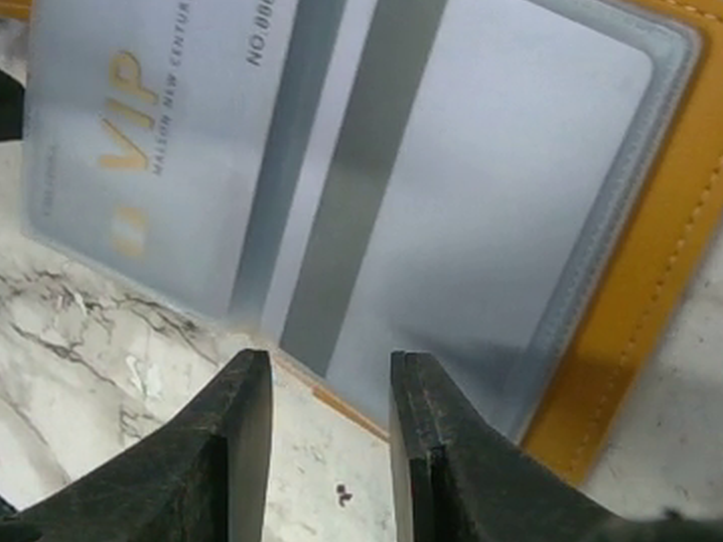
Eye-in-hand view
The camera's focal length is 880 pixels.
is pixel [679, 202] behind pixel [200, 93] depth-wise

nope

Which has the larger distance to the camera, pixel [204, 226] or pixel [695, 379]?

pixel [204, 226]

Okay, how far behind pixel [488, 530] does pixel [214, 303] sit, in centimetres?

about 11.7 cm

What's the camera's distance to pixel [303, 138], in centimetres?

about 16.5 cm

